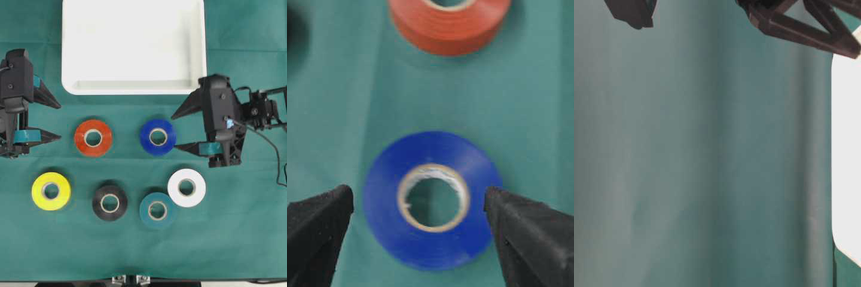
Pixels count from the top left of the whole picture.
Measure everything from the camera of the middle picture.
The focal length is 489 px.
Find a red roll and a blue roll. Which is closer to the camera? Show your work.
Red roll: pixel (449, 28), depth ≈ 28.5 cm
Blue roll: pixel (432, 234), depth ≈ 25.2 cm
Compare the depths: 25.2 < 28.5
Closer to the camera: blue roll
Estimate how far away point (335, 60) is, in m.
0.300
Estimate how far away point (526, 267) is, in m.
0.129
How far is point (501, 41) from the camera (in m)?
0.304
